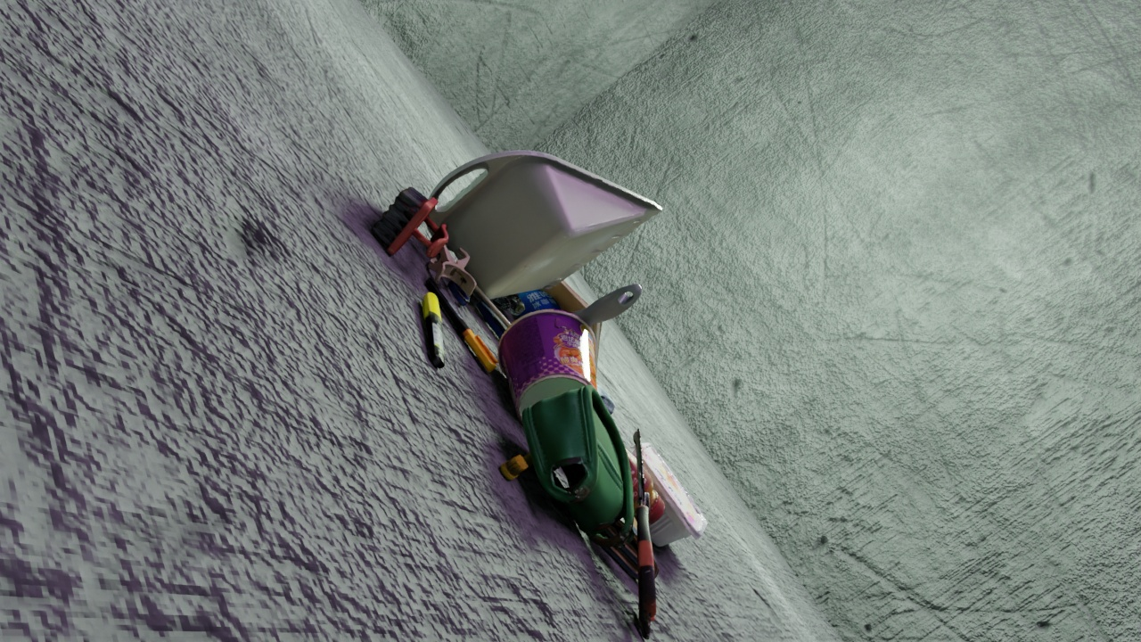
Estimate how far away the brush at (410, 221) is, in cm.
88.3
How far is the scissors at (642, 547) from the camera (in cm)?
77.6
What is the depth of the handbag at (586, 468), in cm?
73.8
